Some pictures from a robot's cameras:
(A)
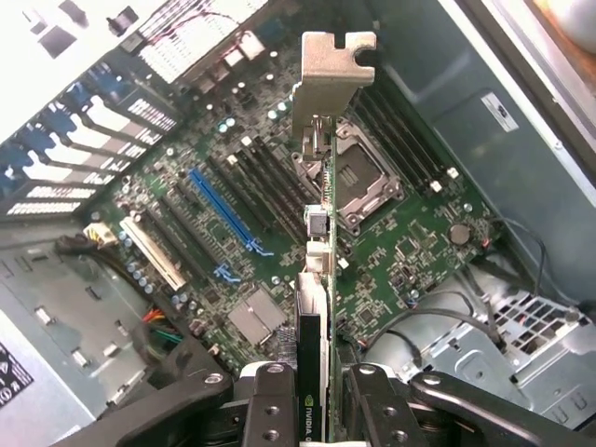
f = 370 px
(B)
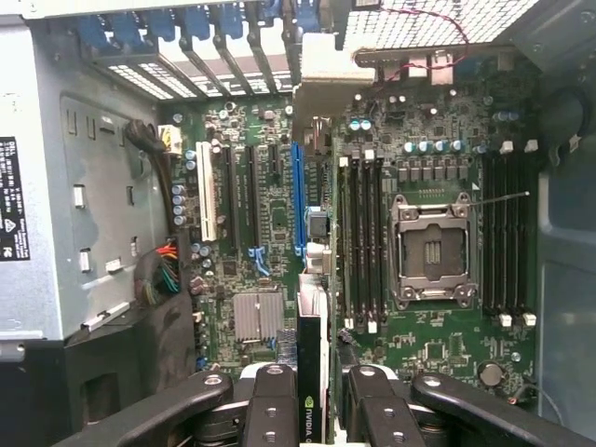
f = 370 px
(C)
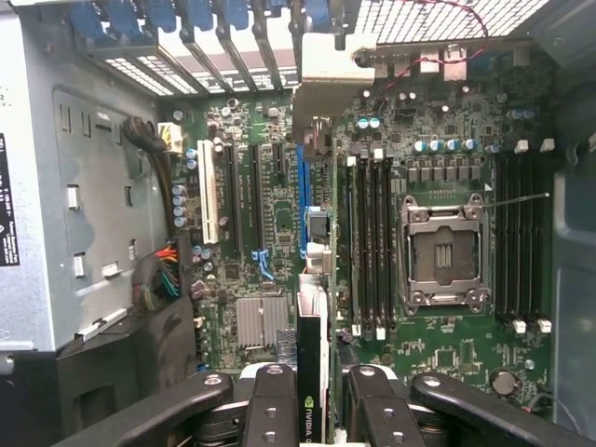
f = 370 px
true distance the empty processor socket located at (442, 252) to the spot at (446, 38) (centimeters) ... 16.5
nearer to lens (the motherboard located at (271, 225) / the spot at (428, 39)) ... spot at (428, 39)
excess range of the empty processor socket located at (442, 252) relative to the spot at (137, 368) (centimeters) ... 9.2
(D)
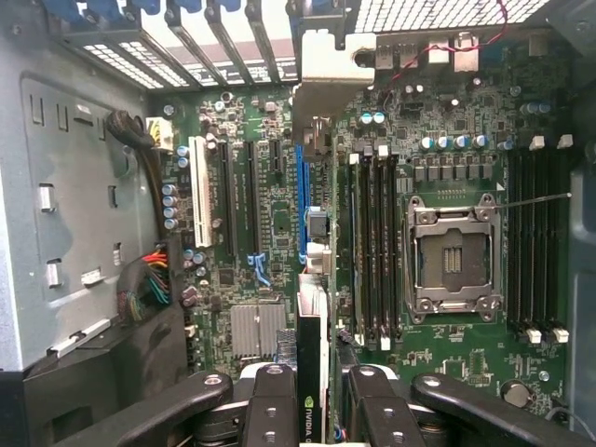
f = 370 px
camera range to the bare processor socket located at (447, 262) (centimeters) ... 29.0
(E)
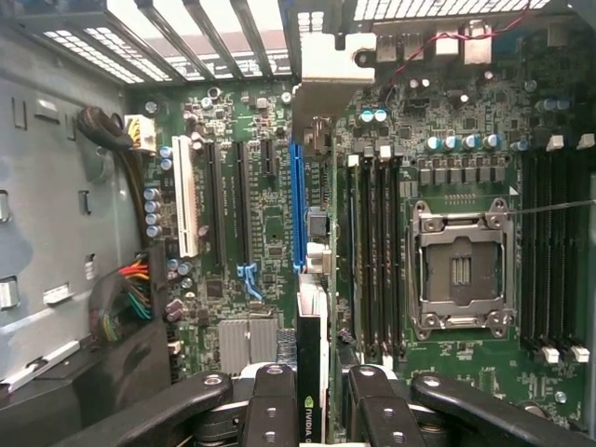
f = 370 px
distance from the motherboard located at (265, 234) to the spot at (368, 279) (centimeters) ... 8.2
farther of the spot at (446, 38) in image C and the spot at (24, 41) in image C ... spot at (446, 38) in image C
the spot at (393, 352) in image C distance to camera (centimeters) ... 32.2
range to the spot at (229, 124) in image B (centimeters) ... 32.5
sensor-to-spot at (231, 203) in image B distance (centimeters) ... 32.6
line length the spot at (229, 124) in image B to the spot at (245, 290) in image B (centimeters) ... 15.0
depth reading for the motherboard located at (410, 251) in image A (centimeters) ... 36.7
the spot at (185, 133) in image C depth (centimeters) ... 31.3
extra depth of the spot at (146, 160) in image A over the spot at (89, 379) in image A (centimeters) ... 11.7
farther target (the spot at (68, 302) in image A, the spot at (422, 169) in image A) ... spot at (422, 169) in image A
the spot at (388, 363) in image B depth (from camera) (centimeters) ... 33.6
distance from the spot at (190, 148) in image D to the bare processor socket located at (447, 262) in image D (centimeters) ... 22.0
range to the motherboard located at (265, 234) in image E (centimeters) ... 27.2
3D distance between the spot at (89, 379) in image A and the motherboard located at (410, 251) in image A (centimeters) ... 29.2
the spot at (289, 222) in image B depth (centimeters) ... 32.9
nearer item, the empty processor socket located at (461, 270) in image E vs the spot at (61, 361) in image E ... spot at (61, 361) in image E
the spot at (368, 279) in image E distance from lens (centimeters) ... 26.7
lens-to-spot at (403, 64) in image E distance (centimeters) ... 24.9
